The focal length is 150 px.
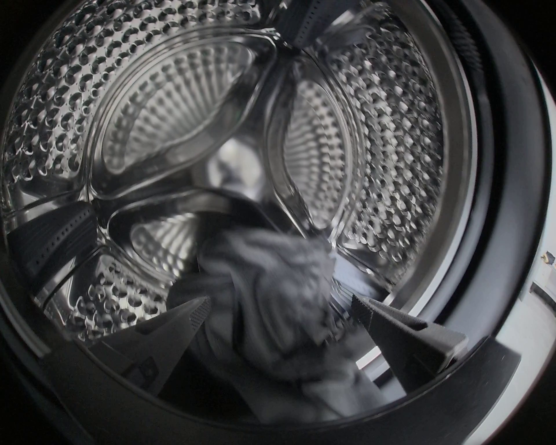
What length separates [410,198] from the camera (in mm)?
182

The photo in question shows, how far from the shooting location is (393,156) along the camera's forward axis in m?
0.194

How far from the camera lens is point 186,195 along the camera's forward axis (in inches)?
6.98

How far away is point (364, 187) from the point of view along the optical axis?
10.52 inches

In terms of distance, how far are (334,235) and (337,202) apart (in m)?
0.074

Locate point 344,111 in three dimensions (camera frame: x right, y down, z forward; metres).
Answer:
(0.128, -0.213, 0.234)

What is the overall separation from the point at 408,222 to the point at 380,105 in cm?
18.8

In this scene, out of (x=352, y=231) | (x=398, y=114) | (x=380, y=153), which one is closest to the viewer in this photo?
(x=398, y=114)

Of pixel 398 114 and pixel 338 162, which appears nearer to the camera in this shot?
pixel 398 114

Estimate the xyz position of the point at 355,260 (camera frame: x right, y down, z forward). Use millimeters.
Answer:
(145, 72, 258)

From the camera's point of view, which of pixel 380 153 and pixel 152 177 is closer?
pixel 152 177

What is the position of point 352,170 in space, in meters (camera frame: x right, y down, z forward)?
(0.156, -0.108, 0.286)

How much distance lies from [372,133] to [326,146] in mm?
117

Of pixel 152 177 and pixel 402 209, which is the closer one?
pixel 152 177

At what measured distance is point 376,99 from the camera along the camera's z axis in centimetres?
16.8

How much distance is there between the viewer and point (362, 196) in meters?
0.271

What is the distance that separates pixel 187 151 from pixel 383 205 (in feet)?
1.011

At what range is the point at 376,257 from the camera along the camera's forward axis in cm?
22.9

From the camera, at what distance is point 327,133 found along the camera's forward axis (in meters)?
0.296

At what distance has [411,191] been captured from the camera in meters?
0.180

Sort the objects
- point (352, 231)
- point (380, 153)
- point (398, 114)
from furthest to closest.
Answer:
1. point (352, 231)
2. point (380, 153)
3. point (398, 114)

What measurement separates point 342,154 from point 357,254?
0.212 metres

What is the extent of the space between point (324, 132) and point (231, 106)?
0.222m
